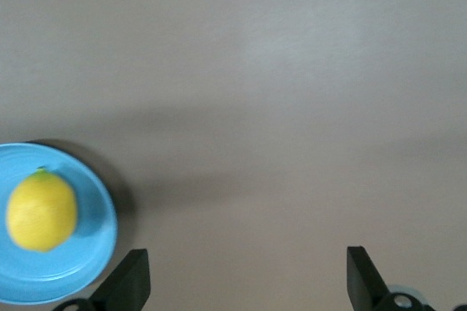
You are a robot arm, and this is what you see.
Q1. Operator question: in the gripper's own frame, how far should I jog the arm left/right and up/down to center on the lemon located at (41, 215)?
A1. Left 0.227 meters, then down 0.050 meters.

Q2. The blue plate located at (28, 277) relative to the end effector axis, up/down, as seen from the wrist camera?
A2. Down 0.150 meters.

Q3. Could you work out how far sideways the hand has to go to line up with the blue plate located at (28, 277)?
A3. Left 0.286 meters.

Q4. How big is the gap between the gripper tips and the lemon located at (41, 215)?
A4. ~0.293 meters.

